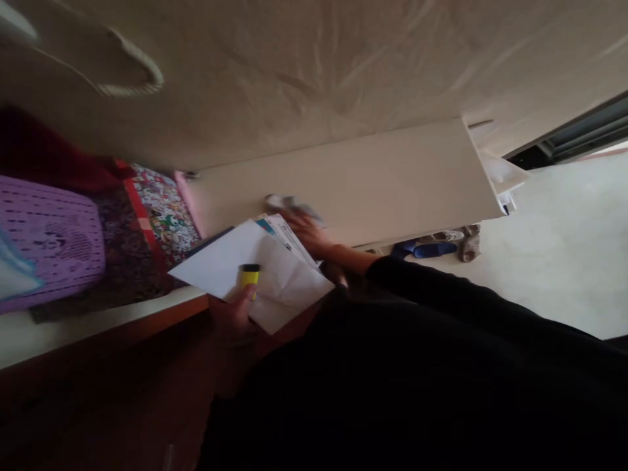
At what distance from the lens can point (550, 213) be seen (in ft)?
4.812

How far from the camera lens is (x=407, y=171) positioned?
693mm

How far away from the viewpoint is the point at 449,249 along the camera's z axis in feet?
4.431

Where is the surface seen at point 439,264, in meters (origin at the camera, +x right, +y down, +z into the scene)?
(0.848, 0.262, 1.305)

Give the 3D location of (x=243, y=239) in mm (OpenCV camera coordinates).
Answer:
(-111, 8, 335)

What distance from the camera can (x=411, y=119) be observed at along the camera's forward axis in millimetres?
434

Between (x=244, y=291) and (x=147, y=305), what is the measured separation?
355 millimetres

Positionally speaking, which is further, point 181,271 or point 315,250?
point 315,250

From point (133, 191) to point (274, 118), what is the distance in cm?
29.1

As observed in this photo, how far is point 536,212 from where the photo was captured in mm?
1473

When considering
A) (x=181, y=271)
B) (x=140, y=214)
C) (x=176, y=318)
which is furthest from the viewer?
(x=176, y=318)

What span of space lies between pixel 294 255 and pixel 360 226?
54.7 centimetres

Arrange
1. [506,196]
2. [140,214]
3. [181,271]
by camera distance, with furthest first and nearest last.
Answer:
[506,196] > [140,214] > [181,271]

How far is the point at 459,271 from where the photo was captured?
1.310 metres

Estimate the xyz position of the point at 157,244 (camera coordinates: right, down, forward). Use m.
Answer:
(-0.265, 0.021, 0.368)

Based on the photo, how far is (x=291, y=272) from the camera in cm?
34.3

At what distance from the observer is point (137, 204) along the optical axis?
0.362 metres

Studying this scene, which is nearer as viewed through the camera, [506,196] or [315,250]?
[315,250]

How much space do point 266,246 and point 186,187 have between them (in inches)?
11.95

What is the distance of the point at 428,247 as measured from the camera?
1314 millimetres

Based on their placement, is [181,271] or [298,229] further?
[298,229]

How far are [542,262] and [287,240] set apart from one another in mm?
2294

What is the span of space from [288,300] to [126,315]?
420 millimetres
